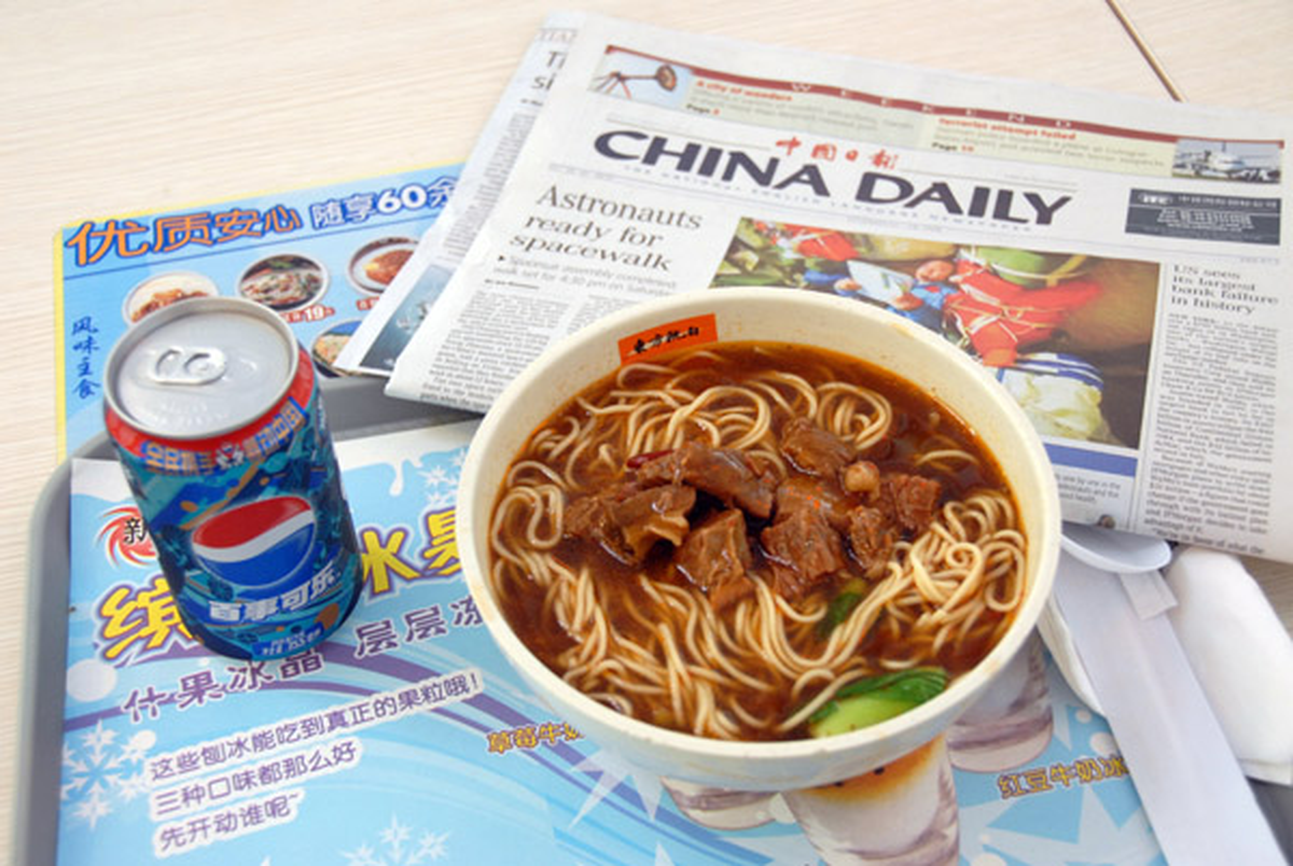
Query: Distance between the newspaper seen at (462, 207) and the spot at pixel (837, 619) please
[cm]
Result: around 27.5cm
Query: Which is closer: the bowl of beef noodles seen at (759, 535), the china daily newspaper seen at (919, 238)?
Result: the bowl of beef noodles
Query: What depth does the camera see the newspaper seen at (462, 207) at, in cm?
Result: around 72.9cm
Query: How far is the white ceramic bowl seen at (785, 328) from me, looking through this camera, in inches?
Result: around 23.4in
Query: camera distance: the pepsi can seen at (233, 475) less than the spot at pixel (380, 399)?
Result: yes
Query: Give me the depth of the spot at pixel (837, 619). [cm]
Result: around 54.3cm
